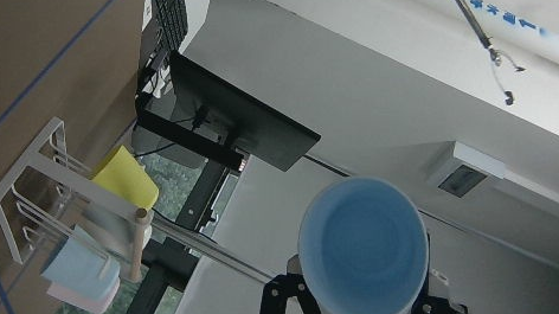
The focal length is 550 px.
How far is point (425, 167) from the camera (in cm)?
278.9
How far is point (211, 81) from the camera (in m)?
1.00
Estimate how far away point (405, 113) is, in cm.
255.7
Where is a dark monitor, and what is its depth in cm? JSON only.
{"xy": [262, 130], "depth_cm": 111.2}
